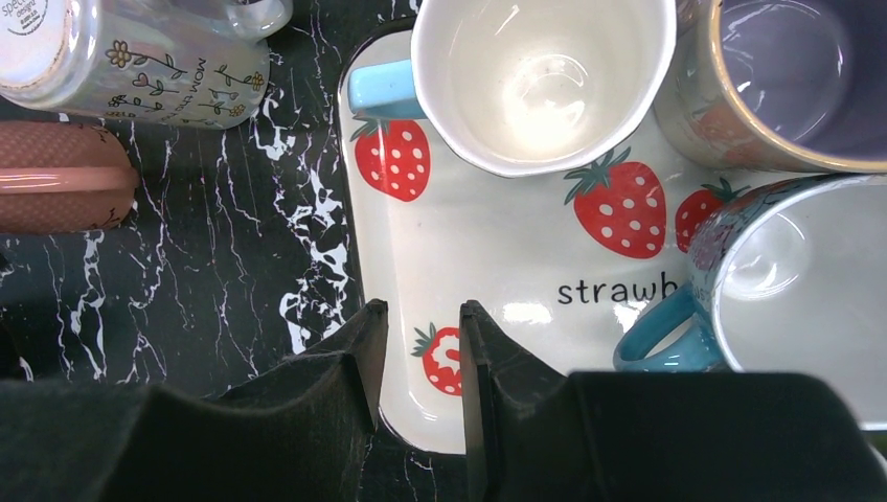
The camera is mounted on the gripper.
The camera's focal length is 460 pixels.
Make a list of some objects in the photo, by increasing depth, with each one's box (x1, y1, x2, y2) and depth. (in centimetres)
- purple interior mug: [655, 0, 887, 173]; 21.1 cm
- blue handled mug: [613, 175, 887, 430]; 23.1 cm
- iridescent floral mug: [0, 0, 292, 129]; 23.7 cm
- strawberry print tray: [339, 91, 788, 453]; 26.2 cm
- brown textured mug: [0, 121, 138, 234]; 26.7 cm

